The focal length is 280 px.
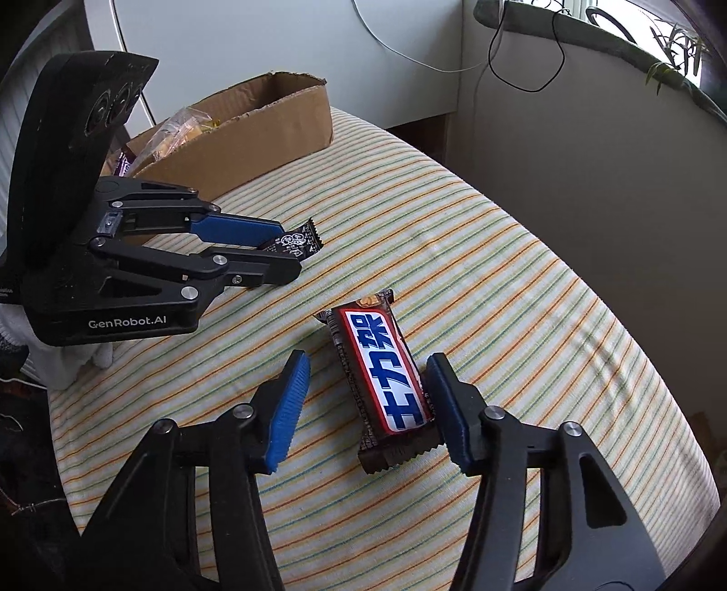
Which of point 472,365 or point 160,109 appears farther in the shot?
point 160,109

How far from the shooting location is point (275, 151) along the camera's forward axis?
0.683 ft

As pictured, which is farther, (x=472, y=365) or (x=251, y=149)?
(x=251, y=149)

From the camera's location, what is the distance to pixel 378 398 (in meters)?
0.096

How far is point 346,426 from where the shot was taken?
4.36 inches

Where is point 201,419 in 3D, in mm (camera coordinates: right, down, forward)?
(-83, 67, 113)

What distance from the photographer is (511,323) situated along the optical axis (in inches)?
5.08

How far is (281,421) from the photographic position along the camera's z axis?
3.00 inches

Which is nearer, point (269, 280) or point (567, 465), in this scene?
point (567, 465)

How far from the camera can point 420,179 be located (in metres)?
0.197

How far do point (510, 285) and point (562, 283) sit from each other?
0.123 ft

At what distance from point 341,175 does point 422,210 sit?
2.88 inches

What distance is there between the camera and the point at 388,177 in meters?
0.200

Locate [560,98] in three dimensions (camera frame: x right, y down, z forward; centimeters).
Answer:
(34.2, -33.1, 31.4)

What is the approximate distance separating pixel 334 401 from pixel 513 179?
595 mm

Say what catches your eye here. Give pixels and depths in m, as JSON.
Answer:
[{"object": "brown chocolate bar", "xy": [384, 378], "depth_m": 0.101}]

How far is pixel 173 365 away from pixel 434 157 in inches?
29.62

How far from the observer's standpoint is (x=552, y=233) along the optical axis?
491mm
